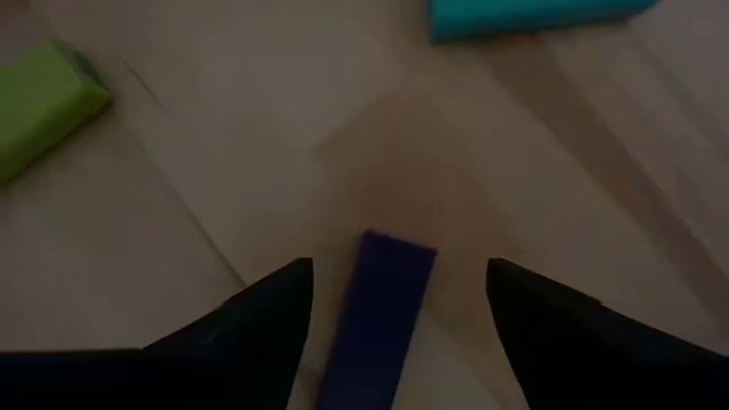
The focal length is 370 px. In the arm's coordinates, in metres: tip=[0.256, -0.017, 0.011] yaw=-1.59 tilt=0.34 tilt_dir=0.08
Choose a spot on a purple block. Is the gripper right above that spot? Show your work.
Purple block: pixel (382, 308)
Spot straight below the gripper: (401, 262)
Gap right in the image: about -0.007 m
Gap up in the image: about -0.016 m
Image right, in the arm's axes = (cos(yaw), sin(yaw)) = (cos(-1.59), sin(-1.59)) = (-0.019, -1.000)
Image up, in the arm's axes = (-sin(yaw), cos(yaw)) = (1.000, -0.019)
Move = gap right * image right + gap up * image up = -0.007 * (-0.019, -1.000) + (-0.016) * (1.000, -0.019) = (-0.016, 0.007) m
Goal = tip + move = (0.256, -0.017) + (-0.016, 0.007) = (0.240, -0.010) m
Distance to move = sqrt((-0.016)^2 + 0.007^2) = 0.017 m
Lined up (within 0.02 m)? 0.017 < 0.02, so yes
